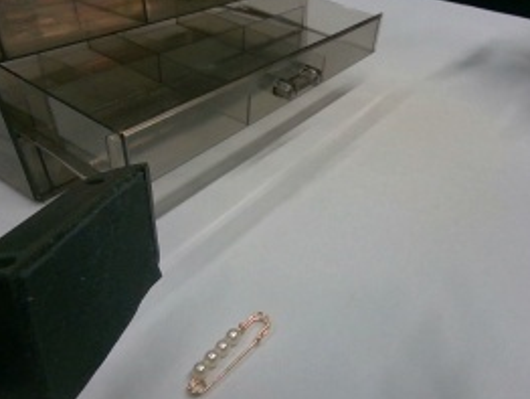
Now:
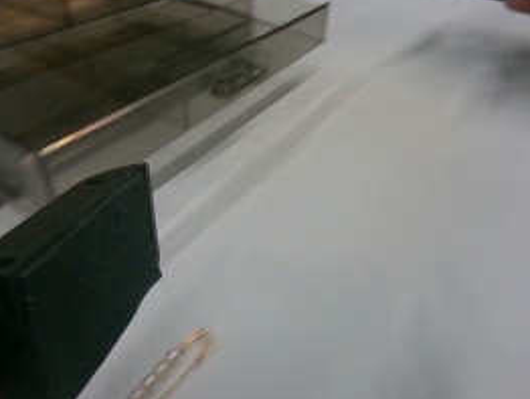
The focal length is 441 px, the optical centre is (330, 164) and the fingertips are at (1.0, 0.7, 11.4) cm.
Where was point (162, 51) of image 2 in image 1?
[221, 54]
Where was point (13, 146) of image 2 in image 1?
[96, 127]
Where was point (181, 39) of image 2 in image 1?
[239, 43]
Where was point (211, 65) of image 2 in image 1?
[272, 66]
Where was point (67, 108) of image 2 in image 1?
[134, 101]
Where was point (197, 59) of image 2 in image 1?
[254, 62]
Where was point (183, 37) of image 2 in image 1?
[241, 41]
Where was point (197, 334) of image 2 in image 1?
[255, 317]
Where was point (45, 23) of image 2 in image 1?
[119, 21]
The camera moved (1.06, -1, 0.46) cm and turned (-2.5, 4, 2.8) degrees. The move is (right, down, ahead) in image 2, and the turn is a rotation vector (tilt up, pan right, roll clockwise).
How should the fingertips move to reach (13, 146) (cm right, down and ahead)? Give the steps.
In image 1: (96, 127)
Lens distortion: small
With the camera's turn undone = (96, 127) rotated by (2.5, -4, -2.8) degrees = (52, 118)
Parallax in x = 52 - 13 = 39 px
Pixels from centre = 52 - 330 = -278 px
Depth = (focal length · move right - pixels from centre · move ahead) / parallax = (441 · 1.06 - (-278) · 0.46) / 39 = (467.46 - (-127.88)) / 39 = 595.34 / 39 = 15.3 cm
Right of the camera = (x - centre x) · depth / focal length = (13 - 330) · 15.3 / 441 = -11.0 cm
Down from the camera = (y - centre y) · depth / focal length = (146 - 164) · 15.3 / 441 = -0.6 cm
Offset = (right, down, depth) - fingertips = (-11.0, -0.6, 15.3) - (1.0, 0.7, 11.4) = (-12.0, -1.3, 3.9) cm
If I closed now, would that point be between the fingertips? no
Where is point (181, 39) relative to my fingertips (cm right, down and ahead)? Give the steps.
In image 1: (239, 43)
Lens distortion: small, but the parallax is too slight for a reliable depth
Depth ≈ 28.3 cm
Right of the camera = (x - centre x) · depth / focal length = (181 - 330) · 28.3 / 441 = -9.6 cm
Down from the camera = (y - centre y) · depth / focal length = (39 - 164) · 28.3 / 441 = -8.0 cm
Offset = (right, down, depth) - fingertips = (-9.6, -8.0, 28.3) - (1.0, 0.7, 11.4) = (-10.6, -8.7, 16.9) cm
If I closed now, would that point be between the fingertips? no
